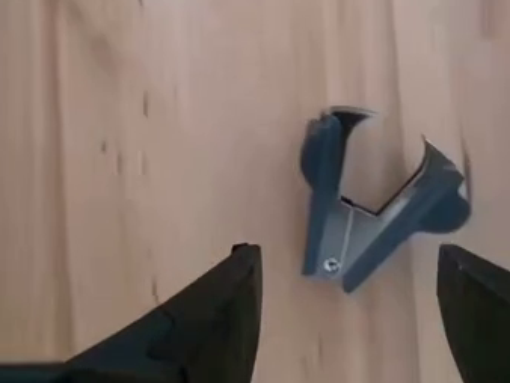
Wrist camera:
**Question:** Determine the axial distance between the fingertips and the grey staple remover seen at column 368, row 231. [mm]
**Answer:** 41

